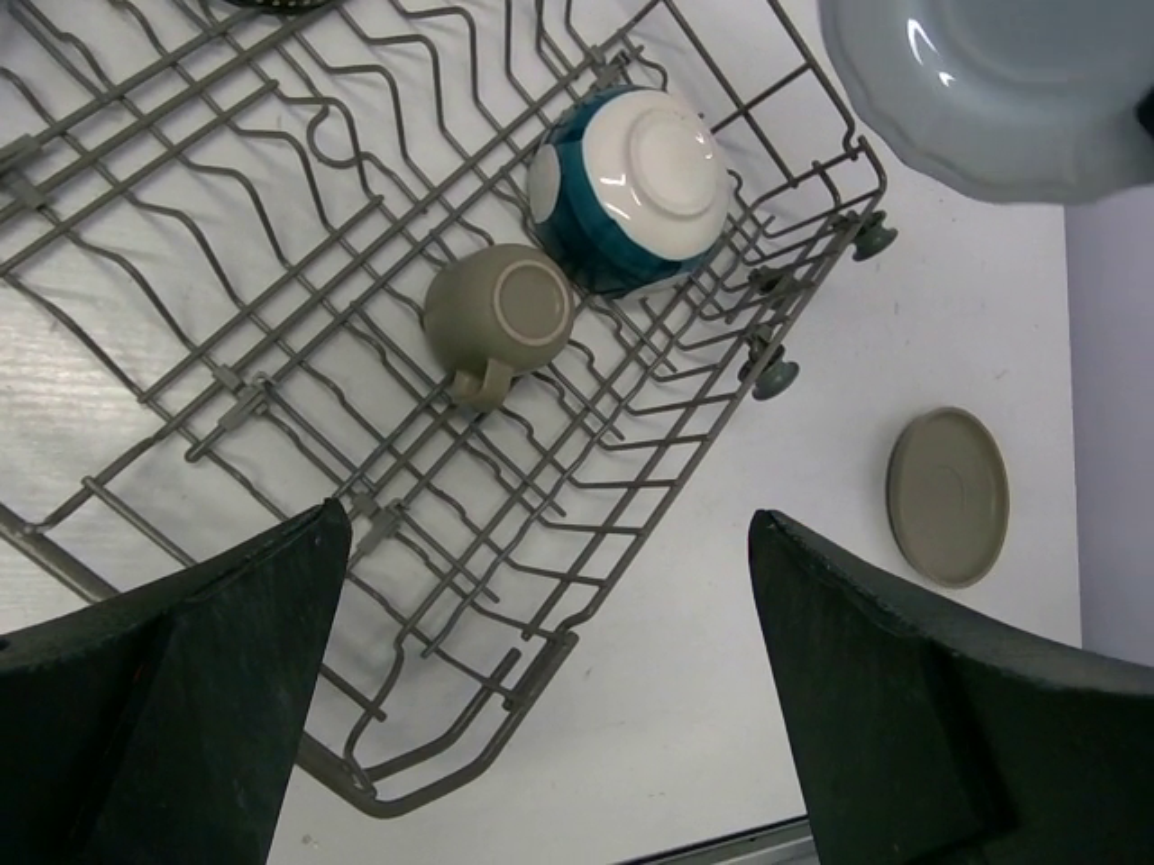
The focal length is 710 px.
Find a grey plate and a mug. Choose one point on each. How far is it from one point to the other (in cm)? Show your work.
Grey plate: pixel (947, 485), depth ≈ 56.3 cm
Mug: pixel (498, 307), depth ≈ 31.8 cm
Gap in the image plane ≈ 34.8 cm
Depth gap = 56.3 - 31.8 = 24.5 cm
Distance = √(gap in the image plane² + depth gap²) = √(34.8² + 24.5²) = 42.6 cm
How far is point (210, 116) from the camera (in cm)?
32.4
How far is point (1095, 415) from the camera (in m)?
0.700
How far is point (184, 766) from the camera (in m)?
0.088
